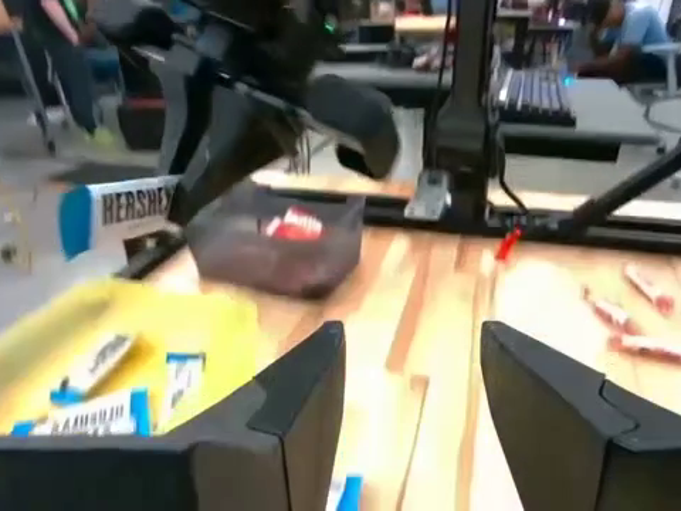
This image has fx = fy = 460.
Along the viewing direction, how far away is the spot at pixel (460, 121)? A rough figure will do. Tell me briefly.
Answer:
About 54 cm.
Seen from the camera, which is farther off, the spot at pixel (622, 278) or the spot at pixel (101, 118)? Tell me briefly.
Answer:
The spot at pixel (101, 118) is deeper.
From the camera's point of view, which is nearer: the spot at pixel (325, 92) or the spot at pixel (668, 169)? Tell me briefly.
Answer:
It looks like the spot at pixel (325, 92) is nearer.
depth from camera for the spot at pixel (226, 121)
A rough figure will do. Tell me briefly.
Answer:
24 cm.
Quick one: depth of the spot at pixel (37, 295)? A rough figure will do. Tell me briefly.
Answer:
It's about 213 cm away.
